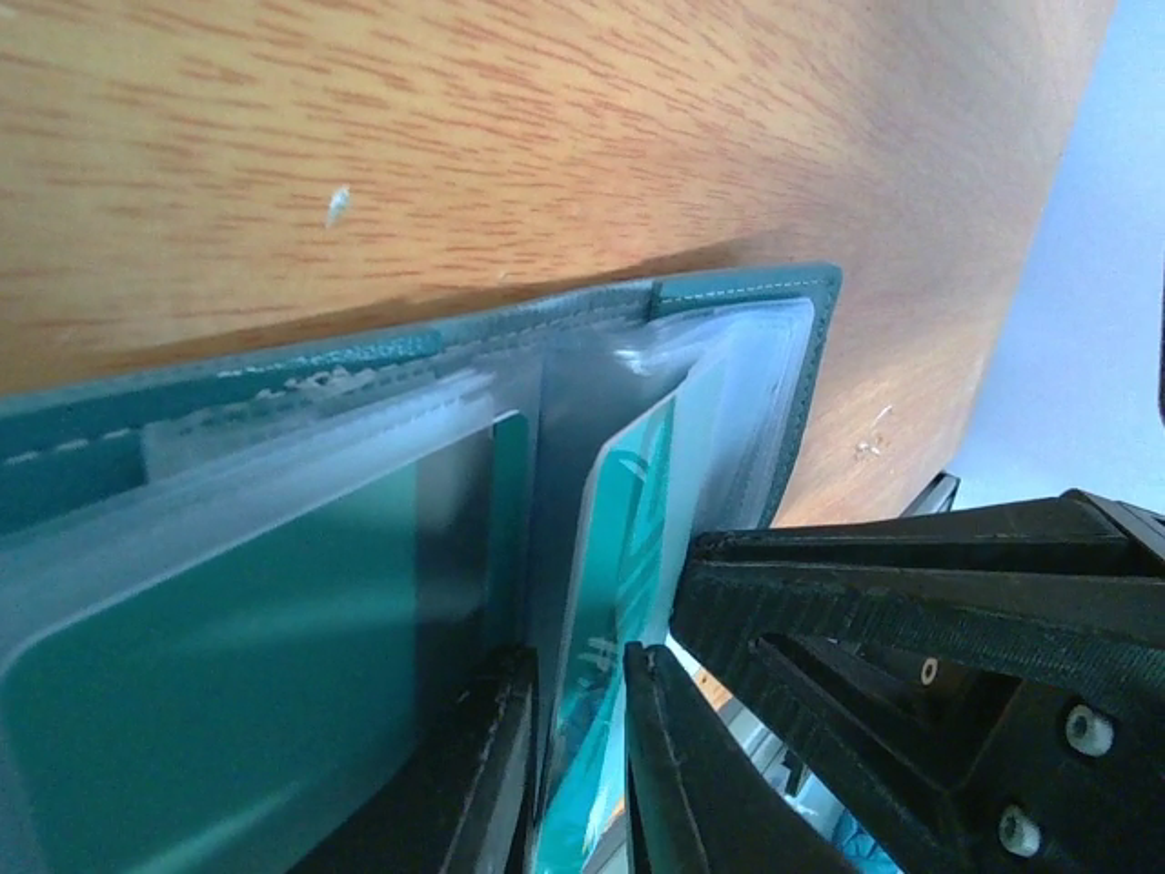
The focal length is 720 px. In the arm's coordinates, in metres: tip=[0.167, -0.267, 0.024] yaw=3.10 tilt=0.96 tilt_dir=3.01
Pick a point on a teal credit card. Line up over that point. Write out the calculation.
Teal credit card: at (645, 483)
Spot straight below the gripper: (572, 679)
Gap right in the picture ≈ 0.015 m
Gap up in the picture ≈ 0.025 m
Picture right, in the arm's axes = (cos(yaw), sin(yaw)) = (cos(3.10), sin(3.10)) = (-0.999, 0.042)
Picture up, in the arm's axes = (-sin(yaw), cos(yaw)) = (-0.042, -0.999)
Move = gap right × picture right + gap up × picture up = 0.015 × (-0.999, 0.042) + 0.025 × (-0.042, -0.999) = (-0.016, -0.024) m
Goal = tip + move = (0.167, -0.267) + (-0.016, -0.024) = (0.151, -0.291) m
Distance to move = √((-0.016)² + (-0.024)²) = 0.029 m
Lined up before the move (within 0.02 m)? 0.029 ≥ 0.02, so no
